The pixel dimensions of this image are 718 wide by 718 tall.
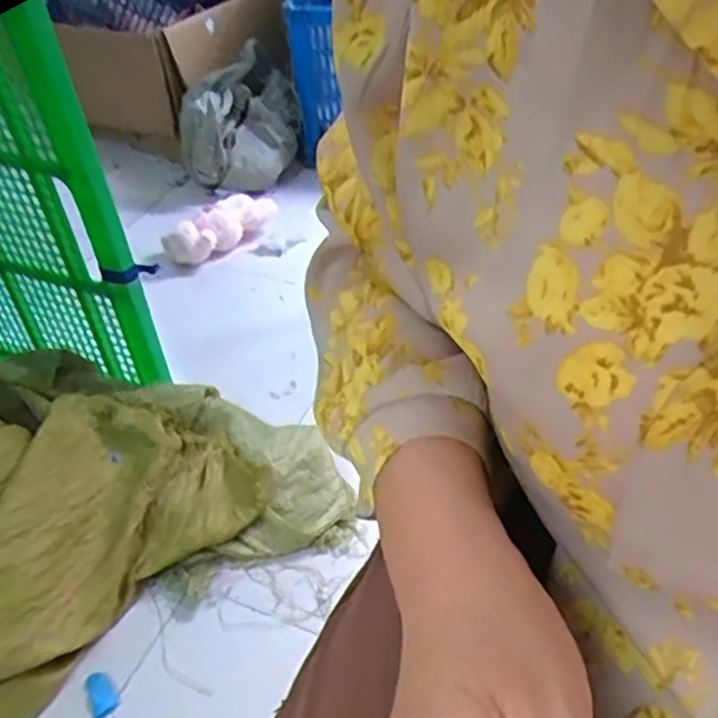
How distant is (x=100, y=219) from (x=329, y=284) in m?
0.614

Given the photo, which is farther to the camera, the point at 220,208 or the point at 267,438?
the point at 220,208

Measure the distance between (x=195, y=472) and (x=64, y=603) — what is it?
0.716 ft

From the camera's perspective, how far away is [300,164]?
1.664 m

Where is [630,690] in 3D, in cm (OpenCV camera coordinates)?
(9.8, 11.9, 26.7)

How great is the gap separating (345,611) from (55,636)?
0.590 meters

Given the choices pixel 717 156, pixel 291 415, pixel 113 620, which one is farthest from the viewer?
pixel 291 415

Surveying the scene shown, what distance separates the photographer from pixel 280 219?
5.038 ft

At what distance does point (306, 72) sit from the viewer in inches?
62.89

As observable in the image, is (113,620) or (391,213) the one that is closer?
(391,213)

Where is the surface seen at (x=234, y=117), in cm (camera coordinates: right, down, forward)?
(-26.8, -51.9, 159.8)

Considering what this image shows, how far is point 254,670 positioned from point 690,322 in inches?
30.16

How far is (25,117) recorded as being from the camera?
2.616 ft

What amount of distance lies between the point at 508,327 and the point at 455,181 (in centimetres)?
5.5

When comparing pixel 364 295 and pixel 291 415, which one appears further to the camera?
pixel 291 415

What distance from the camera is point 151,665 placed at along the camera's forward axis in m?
0.862

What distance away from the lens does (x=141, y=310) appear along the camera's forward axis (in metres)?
1.072

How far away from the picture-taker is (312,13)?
5.240 ft

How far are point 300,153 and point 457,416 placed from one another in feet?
4.849

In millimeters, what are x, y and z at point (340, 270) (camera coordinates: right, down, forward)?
(-10, -46, 388)

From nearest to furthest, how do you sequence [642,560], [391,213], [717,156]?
[717,156] < [642,560] < [391,213]

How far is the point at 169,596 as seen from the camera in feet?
3.016

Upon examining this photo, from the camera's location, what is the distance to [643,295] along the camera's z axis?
8.27 inches
